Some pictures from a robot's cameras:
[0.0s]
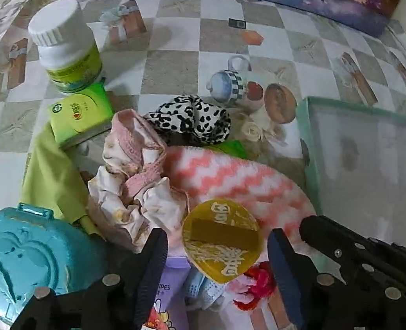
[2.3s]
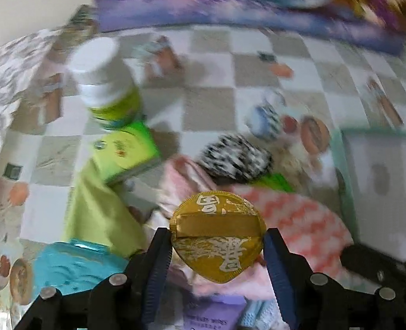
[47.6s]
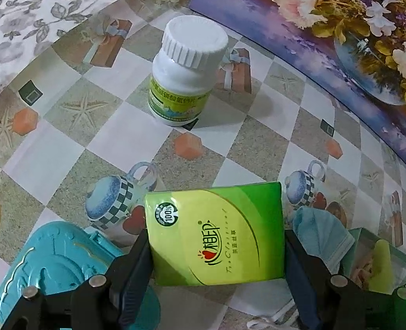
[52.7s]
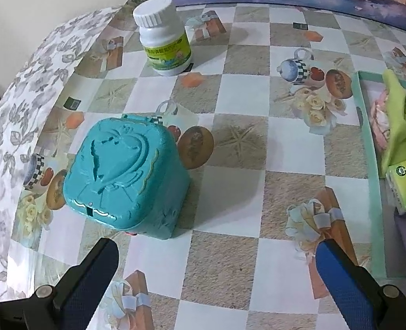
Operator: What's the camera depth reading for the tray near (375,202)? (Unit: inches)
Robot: roughly 7 in
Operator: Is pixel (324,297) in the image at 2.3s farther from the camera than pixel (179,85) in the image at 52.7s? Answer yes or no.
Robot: no
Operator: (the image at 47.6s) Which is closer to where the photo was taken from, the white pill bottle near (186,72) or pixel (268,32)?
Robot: the white pill bottle near (186,72)
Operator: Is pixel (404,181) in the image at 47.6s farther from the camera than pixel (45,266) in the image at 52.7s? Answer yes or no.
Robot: yes
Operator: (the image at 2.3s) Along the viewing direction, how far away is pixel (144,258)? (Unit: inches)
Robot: roughly 4 in
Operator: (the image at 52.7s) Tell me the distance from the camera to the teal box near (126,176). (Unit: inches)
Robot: roughly 6 in
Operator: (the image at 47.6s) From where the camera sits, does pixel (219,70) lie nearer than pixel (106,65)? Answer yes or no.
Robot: no
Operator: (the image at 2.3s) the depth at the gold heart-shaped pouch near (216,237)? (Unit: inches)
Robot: roughly 5 in
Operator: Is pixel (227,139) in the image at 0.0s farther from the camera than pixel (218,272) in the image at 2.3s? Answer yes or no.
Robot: yes
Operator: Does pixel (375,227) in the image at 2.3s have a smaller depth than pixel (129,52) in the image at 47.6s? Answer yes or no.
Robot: yes
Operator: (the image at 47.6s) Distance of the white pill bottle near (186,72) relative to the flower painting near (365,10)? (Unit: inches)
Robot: roughly 12 in
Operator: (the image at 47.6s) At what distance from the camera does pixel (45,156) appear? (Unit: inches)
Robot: roughly 8 in
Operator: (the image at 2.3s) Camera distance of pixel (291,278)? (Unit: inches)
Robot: roughly 3 in
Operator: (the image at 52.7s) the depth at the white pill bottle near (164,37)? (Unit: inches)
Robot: roughly 10 in
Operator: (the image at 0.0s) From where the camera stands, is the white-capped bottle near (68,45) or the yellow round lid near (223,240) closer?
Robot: the yellow round lid
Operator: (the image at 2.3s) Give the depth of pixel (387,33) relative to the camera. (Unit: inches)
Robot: roughly 12 in
